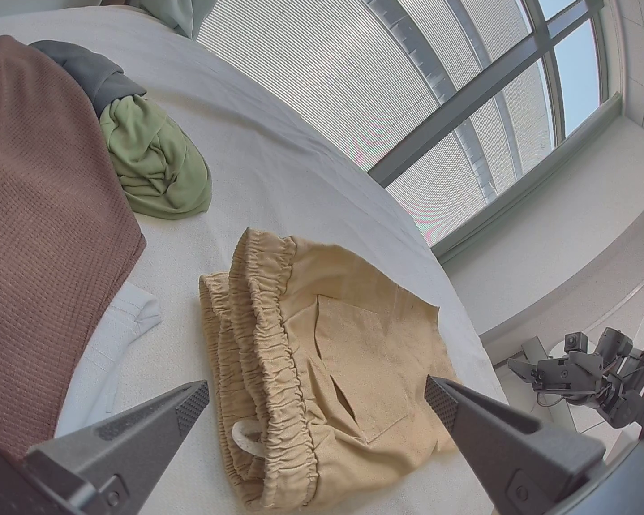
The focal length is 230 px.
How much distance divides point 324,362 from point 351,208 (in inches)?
17.49

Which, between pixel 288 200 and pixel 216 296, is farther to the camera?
pixel 288 200

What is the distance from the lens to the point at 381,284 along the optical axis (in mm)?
279

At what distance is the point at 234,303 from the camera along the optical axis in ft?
0.406

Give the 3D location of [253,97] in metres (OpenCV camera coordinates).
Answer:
(-0.202, -0.489, 0.607)

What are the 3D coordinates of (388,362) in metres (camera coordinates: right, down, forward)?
(0.082, 0.127, 0.260)

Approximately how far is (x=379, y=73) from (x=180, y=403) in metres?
1.414

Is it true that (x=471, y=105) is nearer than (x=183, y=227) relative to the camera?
No

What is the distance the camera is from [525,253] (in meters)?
1.561

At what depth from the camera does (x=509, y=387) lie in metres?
1.664

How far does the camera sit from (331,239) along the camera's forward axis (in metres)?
0.363

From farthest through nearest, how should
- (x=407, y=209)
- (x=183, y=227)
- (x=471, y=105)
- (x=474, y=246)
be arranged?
(x=474, y=246), (x=407, y=209), (x=471, y=105), (x=183, y=227)

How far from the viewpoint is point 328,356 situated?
180 millimetres

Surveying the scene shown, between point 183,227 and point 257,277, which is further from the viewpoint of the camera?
point 183,227

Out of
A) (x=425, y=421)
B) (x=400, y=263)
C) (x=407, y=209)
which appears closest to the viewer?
(x=425, y=421)

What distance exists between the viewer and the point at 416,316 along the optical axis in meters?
0.399

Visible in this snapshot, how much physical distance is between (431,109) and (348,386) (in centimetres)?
158.8

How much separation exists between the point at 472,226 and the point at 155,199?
2.192 m

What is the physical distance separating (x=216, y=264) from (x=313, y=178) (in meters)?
0.361

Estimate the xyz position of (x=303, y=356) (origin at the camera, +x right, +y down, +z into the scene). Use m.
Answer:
(-0.011, 0.059, 0.131)

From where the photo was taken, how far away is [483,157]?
4.585 ft

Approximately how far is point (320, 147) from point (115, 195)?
753mm

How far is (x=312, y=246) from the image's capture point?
15.9cm
